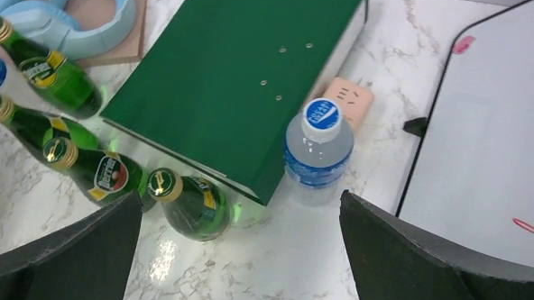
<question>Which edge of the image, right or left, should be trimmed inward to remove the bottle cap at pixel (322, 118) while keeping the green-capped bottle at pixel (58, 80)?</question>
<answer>right</answer>
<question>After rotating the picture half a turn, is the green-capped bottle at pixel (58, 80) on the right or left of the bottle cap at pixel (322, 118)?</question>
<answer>right</answer>
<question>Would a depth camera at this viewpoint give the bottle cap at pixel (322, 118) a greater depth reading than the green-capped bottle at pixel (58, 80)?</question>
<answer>no</answer>
